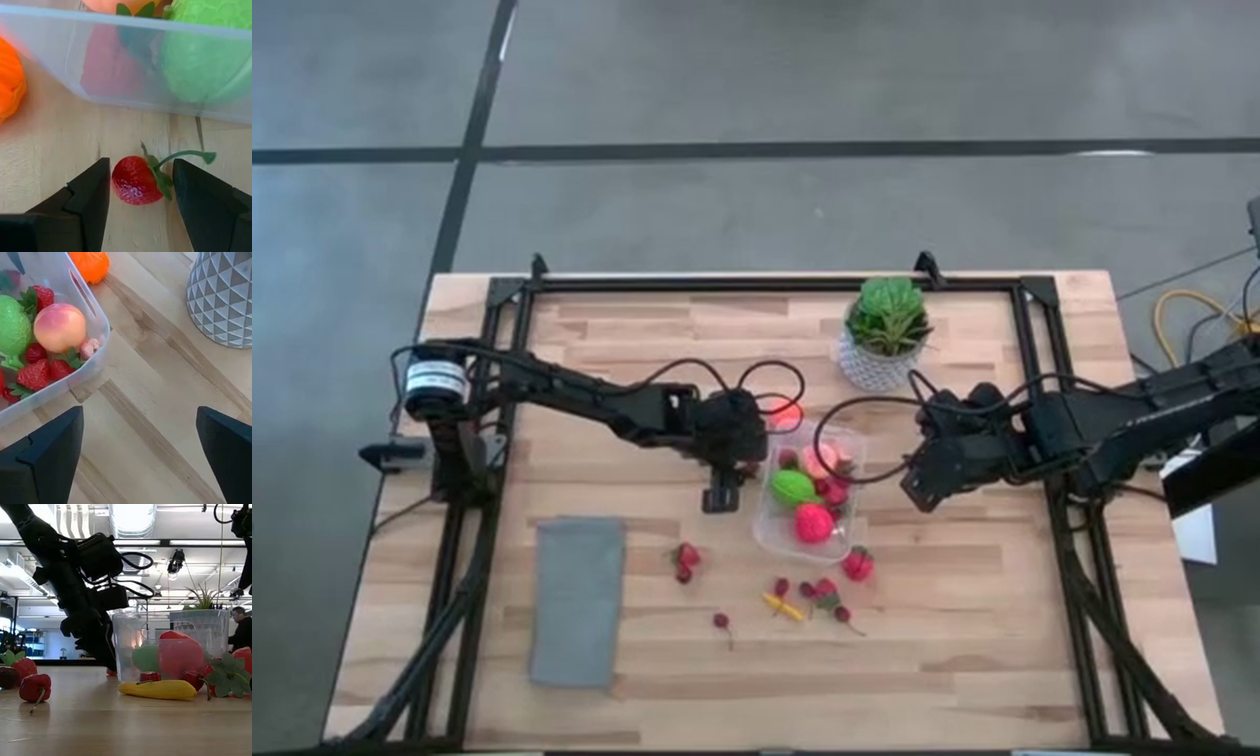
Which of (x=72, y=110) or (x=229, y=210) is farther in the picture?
(x=72, y=110)

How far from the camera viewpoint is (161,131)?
12.3 centimetres

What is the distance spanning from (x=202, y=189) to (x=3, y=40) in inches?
4.35

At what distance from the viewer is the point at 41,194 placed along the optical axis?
0.385ft

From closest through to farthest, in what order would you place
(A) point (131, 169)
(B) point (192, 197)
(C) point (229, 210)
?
(C) point (229, 210) → (B) point (192, 197) → (A) point (131, 169)

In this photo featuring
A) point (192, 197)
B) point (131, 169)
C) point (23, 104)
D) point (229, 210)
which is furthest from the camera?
point (23, 104)

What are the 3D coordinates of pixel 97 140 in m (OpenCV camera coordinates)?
(-0.015, 0.008, 0.122)

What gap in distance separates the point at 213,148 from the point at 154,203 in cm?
4.3

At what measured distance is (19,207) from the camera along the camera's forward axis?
0.382ft

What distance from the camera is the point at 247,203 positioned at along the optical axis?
0.209 feet

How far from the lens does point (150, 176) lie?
10.8cm

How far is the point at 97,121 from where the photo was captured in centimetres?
12.5

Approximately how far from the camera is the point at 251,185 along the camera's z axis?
0.381 ft

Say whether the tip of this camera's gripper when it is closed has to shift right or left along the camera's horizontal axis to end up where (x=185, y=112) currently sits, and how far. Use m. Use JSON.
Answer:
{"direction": "right", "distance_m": 0.023}

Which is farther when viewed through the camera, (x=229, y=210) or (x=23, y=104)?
(x=23, y=104)

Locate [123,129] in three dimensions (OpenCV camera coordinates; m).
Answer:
(-0.001, 0.002, 0.123)

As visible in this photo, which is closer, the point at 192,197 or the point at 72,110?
the point at 192,197

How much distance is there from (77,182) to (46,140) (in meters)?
0.054

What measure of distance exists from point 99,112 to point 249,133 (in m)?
0.082

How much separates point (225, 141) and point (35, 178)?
10.3 centimetres

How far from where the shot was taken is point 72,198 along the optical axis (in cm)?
6.6

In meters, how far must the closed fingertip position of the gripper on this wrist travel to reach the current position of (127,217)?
0.027

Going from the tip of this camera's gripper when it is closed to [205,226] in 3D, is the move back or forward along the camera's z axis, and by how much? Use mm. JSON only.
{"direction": "back", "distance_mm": 36}

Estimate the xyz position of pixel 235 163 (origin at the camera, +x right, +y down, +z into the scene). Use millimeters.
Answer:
(57, 20, 119)

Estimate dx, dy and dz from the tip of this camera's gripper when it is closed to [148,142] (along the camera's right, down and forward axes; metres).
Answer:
(0.004, -0.012, 0.012)

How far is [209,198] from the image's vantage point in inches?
2.78
